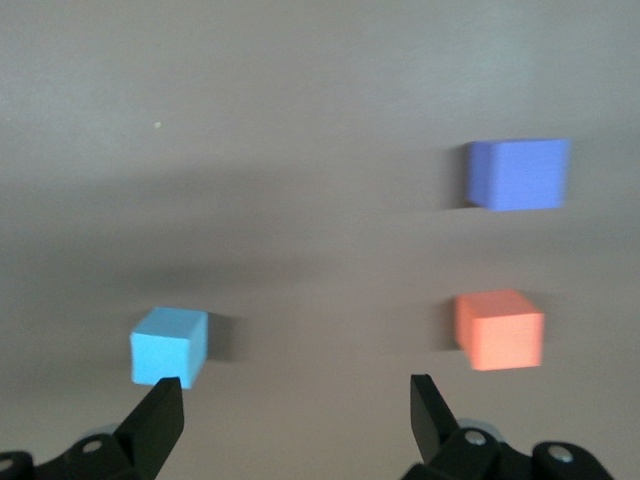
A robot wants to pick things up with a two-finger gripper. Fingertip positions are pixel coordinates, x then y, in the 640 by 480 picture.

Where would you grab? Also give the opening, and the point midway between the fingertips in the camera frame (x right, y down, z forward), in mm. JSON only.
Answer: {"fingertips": [[491, 132], [536, 211]], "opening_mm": 90, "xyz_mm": [179, -64, 358]}

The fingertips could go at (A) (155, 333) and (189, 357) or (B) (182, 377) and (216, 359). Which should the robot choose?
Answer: B

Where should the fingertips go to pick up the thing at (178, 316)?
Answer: [[138, 319], [205, 370]]

